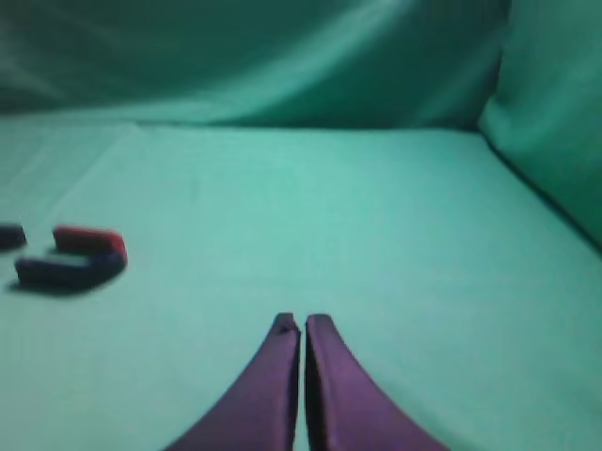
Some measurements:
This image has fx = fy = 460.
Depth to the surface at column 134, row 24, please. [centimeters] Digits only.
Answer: 63.0
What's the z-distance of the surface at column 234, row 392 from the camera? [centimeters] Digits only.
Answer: 7.9
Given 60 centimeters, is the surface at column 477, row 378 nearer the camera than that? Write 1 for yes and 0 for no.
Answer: 1
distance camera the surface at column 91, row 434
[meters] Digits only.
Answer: 0.239
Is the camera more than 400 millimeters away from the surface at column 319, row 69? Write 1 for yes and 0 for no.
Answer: 1
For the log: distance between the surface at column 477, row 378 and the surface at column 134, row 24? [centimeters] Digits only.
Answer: 59.8
